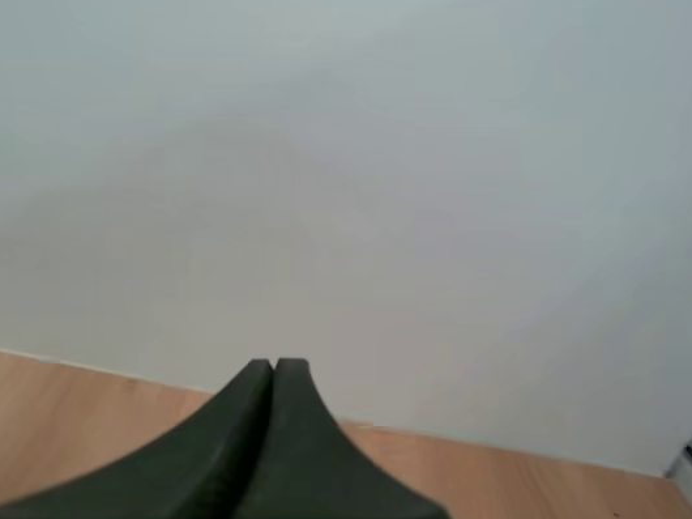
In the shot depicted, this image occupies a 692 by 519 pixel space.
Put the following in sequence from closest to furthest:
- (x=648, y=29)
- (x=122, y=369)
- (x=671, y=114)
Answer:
1. (x=648, y=29)
2. (x=671, y=114)
3. (x=122, y=369)

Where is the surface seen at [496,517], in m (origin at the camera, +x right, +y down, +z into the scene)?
(0.127, 0.216, 0.432)

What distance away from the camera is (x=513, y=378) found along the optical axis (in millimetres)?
464

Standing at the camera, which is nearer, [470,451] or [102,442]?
[102,442]

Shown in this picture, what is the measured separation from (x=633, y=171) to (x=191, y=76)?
324mm

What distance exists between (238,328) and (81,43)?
0.247 m

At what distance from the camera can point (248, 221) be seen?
0.390 m

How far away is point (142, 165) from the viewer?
1.209 feet

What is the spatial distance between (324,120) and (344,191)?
0.180ft

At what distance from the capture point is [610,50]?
0.332 meters

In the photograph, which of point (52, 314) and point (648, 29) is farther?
point (52, 314)

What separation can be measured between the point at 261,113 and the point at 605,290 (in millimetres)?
309

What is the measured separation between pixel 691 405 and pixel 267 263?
1.369 feet

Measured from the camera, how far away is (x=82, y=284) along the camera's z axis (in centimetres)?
41.9

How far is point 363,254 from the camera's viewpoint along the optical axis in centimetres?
40.4

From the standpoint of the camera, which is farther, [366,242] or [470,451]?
[470,451]

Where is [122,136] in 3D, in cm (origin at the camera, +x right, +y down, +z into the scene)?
(-16.2, -8.9, 35.8)

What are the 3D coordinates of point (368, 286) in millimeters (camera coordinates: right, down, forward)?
(19, 22, 418)

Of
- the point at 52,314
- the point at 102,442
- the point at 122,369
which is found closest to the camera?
the point at 102,442

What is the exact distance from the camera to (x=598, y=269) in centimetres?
41.1

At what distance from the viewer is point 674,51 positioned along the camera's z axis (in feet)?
1.092

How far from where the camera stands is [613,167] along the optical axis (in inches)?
14.58

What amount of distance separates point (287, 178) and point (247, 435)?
30.6cm
